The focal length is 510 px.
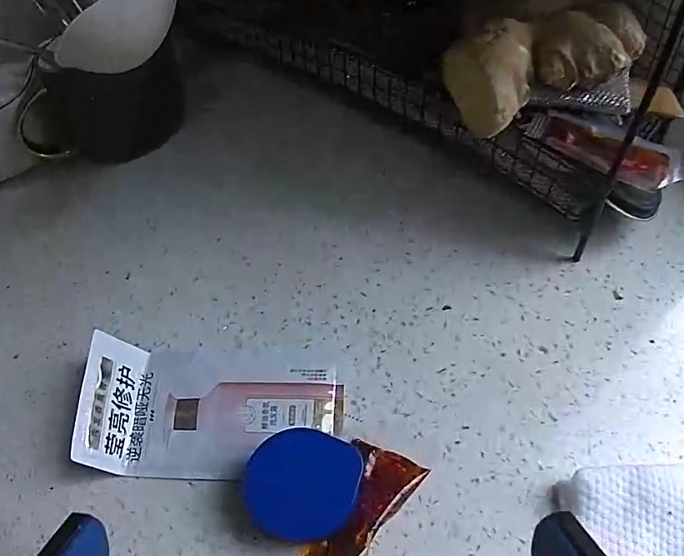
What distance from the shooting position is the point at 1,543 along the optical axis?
0.552 ft

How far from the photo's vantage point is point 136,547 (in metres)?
0.170

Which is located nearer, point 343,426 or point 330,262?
point 343,426

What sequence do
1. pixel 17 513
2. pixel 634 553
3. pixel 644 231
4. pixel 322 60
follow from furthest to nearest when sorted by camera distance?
pixel 322 60, pixel 644 231, pixel 17 513, pixel 634 553

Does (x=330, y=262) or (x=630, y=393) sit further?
(x=330, y=262)

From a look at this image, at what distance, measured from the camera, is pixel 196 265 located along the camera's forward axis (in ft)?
0.835

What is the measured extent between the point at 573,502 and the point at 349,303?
0.133 meters

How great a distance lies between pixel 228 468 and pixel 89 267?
0.476 ft

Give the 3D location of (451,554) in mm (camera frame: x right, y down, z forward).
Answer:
(43, 102, 167)

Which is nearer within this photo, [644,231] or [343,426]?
[343,426]

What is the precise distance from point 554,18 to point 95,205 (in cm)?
28.5

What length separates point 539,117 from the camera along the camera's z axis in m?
0.230

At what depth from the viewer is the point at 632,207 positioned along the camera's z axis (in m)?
0.226

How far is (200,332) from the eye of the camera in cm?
23.0

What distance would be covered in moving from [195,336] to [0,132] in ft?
0.687

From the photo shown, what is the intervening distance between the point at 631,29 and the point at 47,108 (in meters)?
0.347

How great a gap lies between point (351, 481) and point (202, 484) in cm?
6.5

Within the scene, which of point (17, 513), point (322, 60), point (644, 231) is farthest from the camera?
point (322, 60)

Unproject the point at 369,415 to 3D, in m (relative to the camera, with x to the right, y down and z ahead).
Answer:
(0.012, 0.056, 0.203)

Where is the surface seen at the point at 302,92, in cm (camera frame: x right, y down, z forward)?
(-2.6, -13.2, 34.3)

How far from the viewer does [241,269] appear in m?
0.251

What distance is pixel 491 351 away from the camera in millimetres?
219

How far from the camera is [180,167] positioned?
0.303 m
